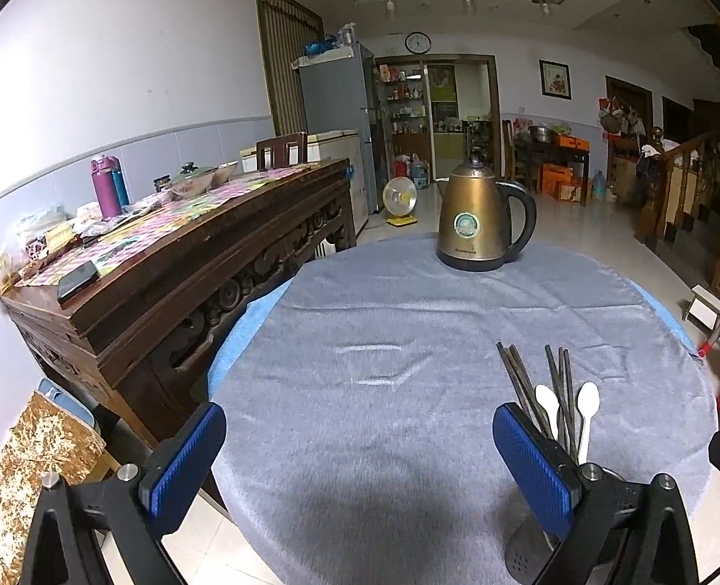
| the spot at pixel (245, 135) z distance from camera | 1.95 m |
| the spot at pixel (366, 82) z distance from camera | 2.54 m |
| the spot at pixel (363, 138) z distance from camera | 2.70 m |
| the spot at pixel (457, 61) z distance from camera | 3.45 m |
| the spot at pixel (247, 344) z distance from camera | 0.47 m |
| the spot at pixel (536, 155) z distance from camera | 3.42 m |
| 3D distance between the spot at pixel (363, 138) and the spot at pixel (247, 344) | 2.71 m |
